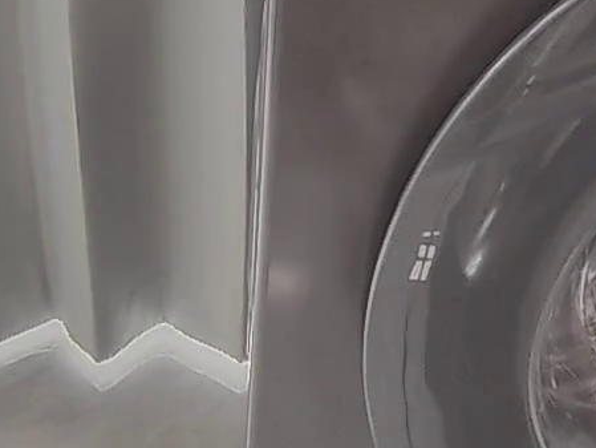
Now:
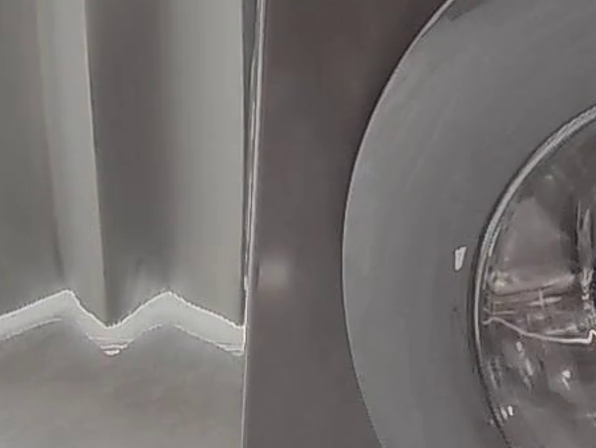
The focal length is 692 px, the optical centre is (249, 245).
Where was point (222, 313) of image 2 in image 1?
[222, 347]
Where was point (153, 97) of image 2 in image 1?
[146, 115]
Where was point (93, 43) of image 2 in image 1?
[79, 55]
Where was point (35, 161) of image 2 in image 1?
[18, 183]
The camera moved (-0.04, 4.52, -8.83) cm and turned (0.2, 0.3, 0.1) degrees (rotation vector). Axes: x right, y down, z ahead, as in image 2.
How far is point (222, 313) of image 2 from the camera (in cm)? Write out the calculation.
Match in image 1: (222, 347)
Lens distortion: small
With the camera's turn undone = (222, 347) rotated by (-0.2, -0.3, -0.1) degrees = (219, 350)
Shift in y = 350 - 313 = 37 px
Pixels from centre = 350 - 245 = 105 px
Depth = (focal length · move down - pixels from centre · move ahead) / shift = (692 · 4.52 - 105 · (-8.83)) / 37 = (3127.84 - (-927.15)) / 37 = 4054.99 / 37 = 109.6 cm
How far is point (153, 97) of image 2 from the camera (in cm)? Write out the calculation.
Match in image 1: (146, 115)
Lens distortion: small
With the camera's turn undone = (146, 115) rotated by (-0.2, -0.3, -0.1) degrees = (142, 118)
Shift in y = 118 - 97 = 21 px
Pixels from centre = 118 - 245 = -127 px
Depth = (focal length · move down - pixels from centre · move ahead) / shift = (692 · 4.52 - (-127) · (-8.83)) / 21 = (3127.84 - 1121.41) / 21 = 2006.43 / 21 = 95.5 cm
